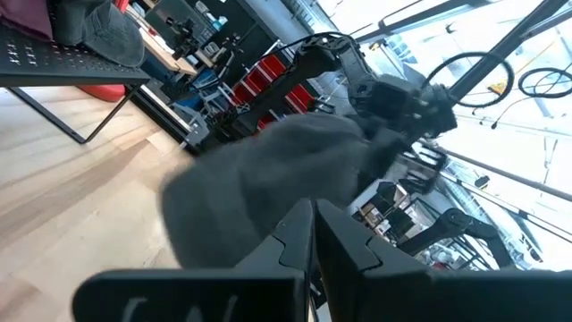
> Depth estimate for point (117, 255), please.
31.9 cm
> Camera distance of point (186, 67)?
223.9 cm
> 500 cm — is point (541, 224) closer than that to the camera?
Yes
